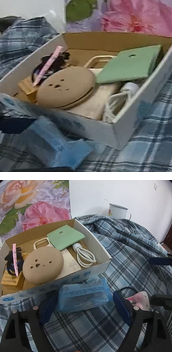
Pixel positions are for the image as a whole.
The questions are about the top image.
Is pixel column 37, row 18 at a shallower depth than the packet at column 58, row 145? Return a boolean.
false
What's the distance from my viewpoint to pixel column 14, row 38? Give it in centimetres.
around 51 cm
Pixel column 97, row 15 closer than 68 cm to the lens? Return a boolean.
true
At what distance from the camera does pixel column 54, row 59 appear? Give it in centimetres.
around 32 cm
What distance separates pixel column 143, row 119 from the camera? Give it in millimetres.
around 212 mm
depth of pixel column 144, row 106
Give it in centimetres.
around 20 cm
